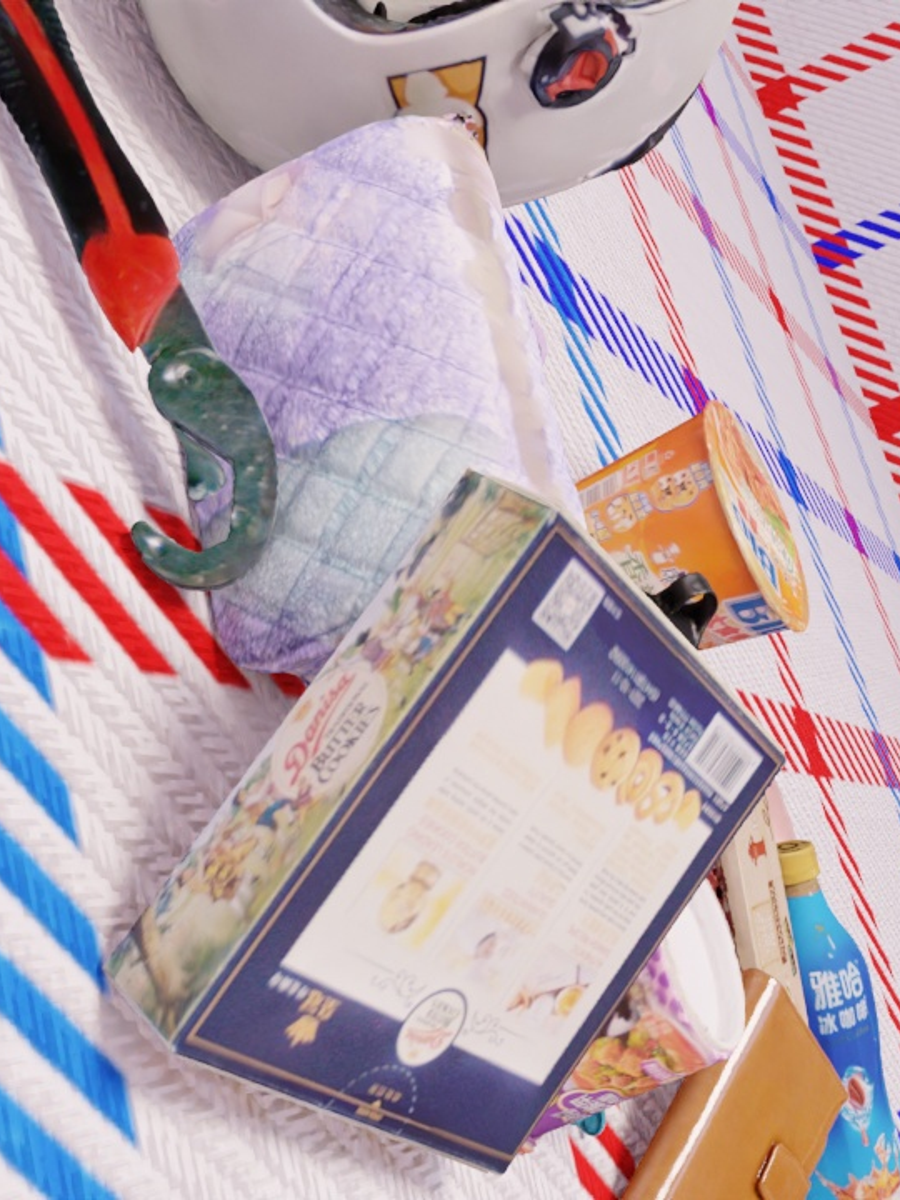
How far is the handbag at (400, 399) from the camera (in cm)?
56.2
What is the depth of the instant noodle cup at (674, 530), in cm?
93.7
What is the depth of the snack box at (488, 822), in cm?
48.8
